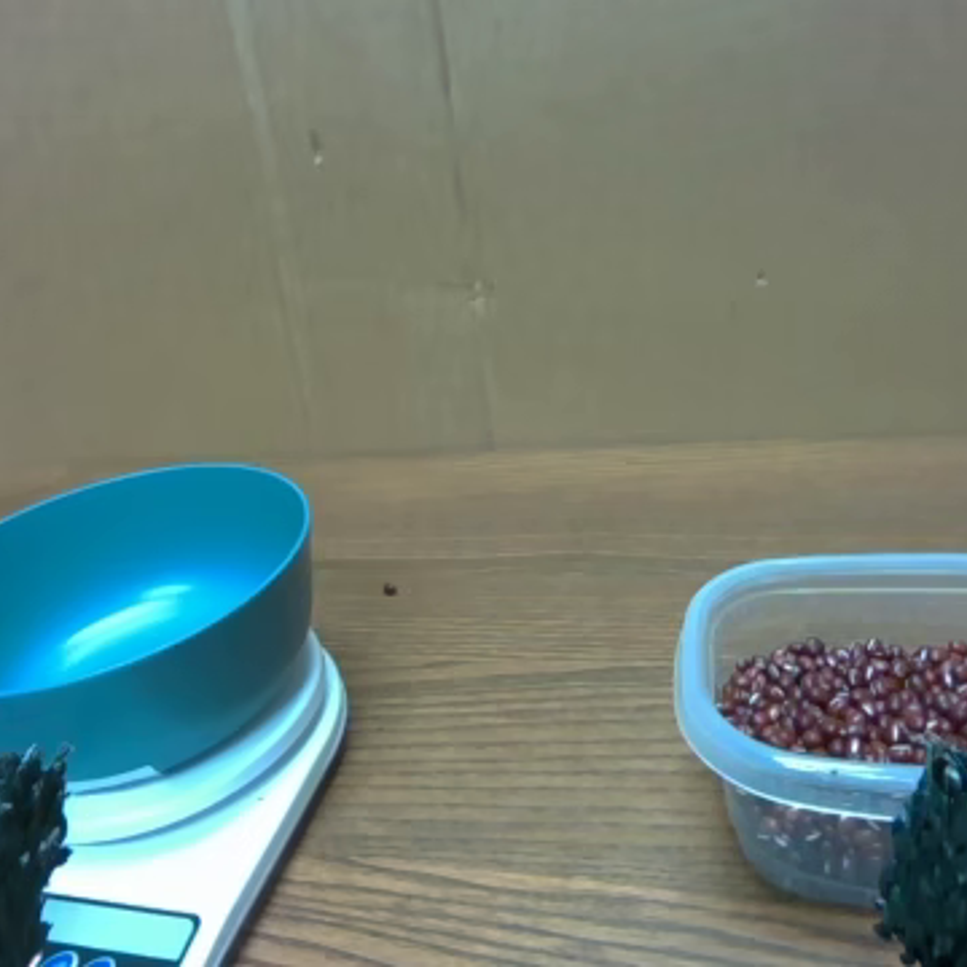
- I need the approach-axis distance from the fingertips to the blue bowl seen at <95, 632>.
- approx. 26.4 centimetres
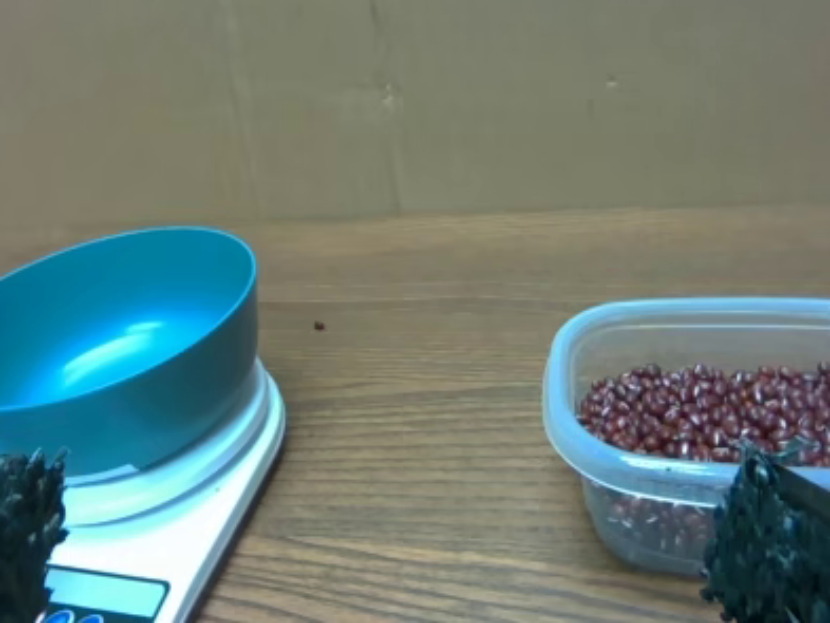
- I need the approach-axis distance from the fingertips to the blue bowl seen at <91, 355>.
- approx. 26.7 centimetres
